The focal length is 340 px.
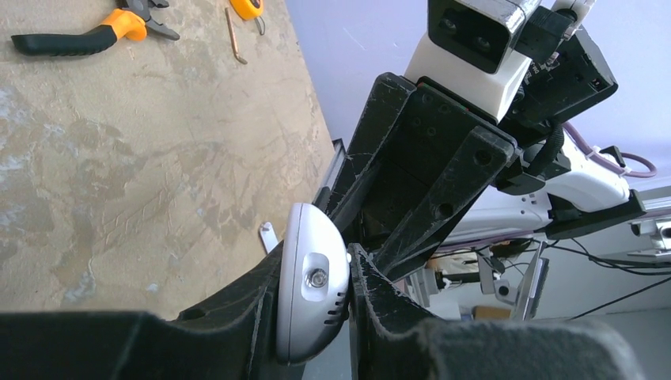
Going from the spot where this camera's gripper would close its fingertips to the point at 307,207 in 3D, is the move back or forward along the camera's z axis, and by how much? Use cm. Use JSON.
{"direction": "back", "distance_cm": 4.7}

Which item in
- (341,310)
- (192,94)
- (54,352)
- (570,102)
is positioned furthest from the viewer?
(192,94)

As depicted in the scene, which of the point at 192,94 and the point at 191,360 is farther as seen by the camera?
the point at 192,94

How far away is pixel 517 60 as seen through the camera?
161 millimetres

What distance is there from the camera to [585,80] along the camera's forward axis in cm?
19.8

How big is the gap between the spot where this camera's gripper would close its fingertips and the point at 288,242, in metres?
0.055

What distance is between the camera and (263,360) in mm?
77

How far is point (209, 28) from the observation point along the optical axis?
353 mm

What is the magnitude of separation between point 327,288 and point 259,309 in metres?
0.021

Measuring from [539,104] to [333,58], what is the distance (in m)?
0.531

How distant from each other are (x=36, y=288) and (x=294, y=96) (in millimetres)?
446

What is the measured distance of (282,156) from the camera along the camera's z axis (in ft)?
1.515

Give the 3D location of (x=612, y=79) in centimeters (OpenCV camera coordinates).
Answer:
(16.6, -6.9, 20.6)

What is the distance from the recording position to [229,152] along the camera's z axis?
1.126ft

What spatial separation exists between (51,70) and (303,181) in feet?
1.137

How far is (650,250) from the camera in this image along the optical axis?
737mm

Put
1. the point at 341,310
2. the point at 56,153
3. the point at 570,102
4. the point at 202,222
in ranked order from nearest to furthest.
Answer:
1. the point at 341,310
2. the point at 56,153
3. the point at 570,102
4. the point at 202,222

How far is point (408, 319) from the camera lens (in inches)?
2.81

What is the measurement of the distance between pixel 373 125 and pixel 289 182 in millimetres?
298

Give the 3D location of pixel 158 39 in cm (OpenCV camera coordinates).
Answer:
(-15.0, -12.6, 27.7)

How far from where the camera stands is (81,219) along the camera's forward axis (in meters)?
0.189

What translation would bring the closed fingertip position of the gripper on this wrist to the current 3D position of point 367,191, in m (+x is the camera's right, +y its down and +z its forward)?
(0.024, -0.025, 0.062)

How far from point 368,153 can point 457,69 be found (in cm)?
6.3

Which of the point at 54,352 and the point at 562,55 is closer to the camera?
the point at 54,352

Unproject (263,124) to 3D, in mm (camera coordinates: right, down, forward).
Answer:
(-97, -86, 428)

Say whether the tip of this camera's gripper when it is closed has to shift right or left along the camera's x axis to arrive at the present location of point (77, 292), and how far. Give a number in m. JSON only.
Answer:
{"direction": "left", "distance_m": 0.133}

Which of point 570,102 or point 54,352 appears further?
point 570,102
